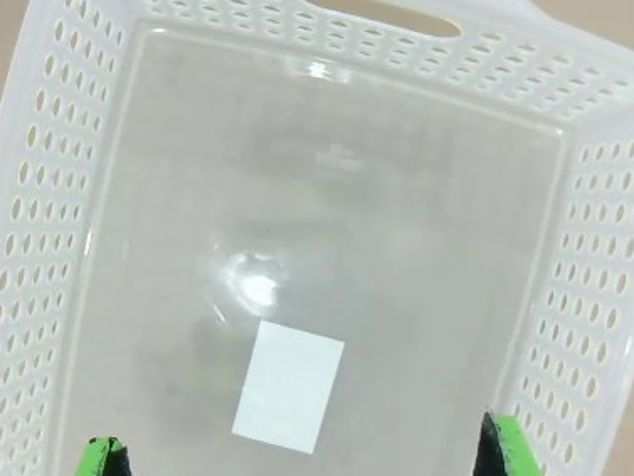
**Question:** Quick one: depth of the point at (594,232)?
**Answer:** 21.7 centimeters

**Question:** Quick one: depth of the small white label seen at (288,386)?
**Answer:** 24.9 centimeters

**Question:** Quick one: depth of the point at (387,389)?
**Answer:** 25.1 centimeters

